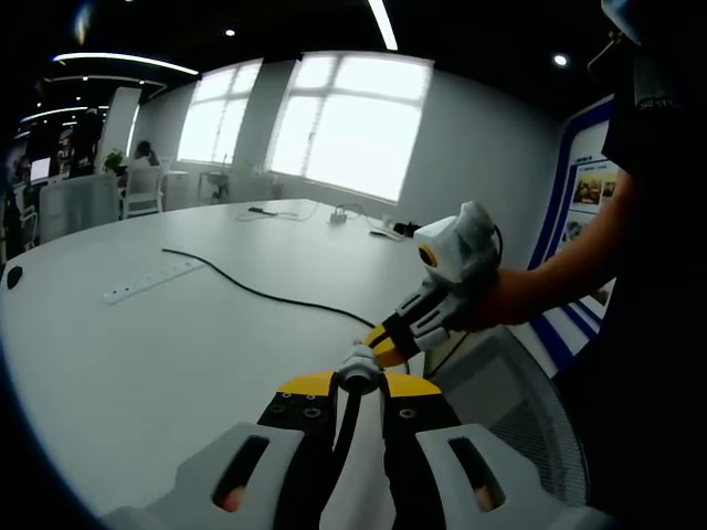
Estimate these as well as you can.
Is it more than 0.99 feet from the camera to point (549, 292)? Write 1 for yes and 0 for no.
0
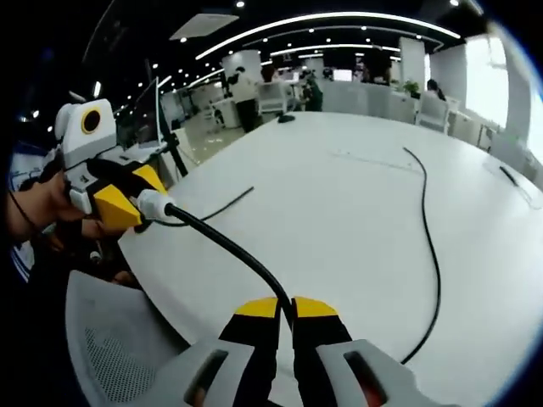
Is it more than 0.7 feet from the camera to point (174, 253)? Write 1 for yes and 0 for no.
1
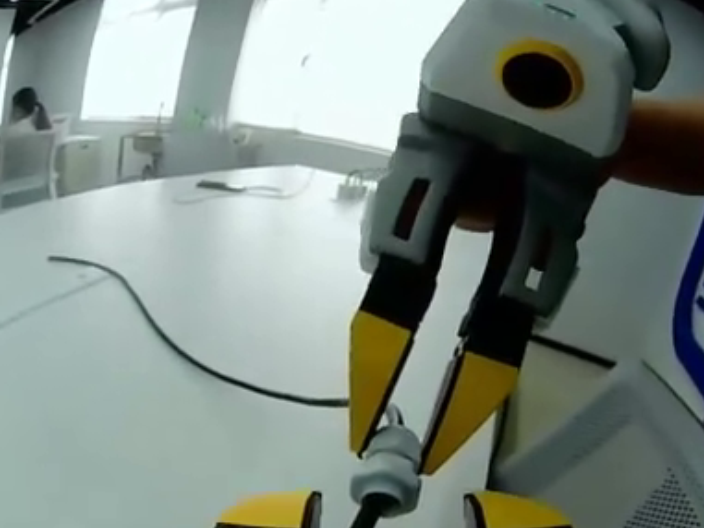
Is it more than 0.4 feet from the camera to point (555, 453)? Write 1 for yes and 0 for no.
1
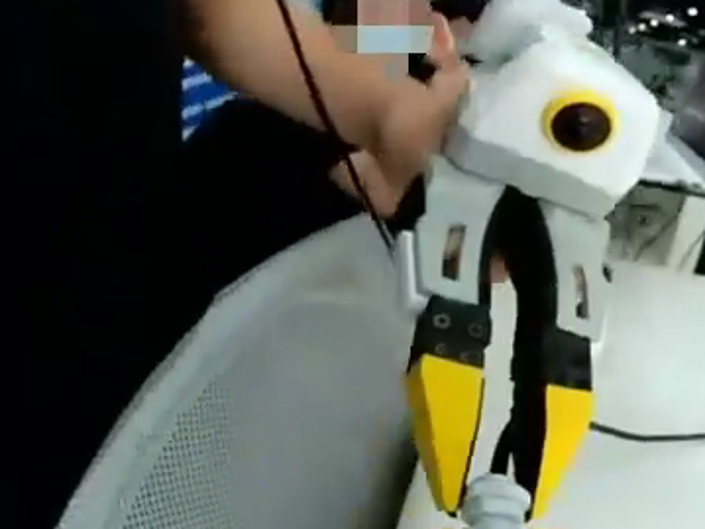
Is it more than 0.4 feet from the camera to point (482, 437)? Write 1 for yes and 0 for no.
1
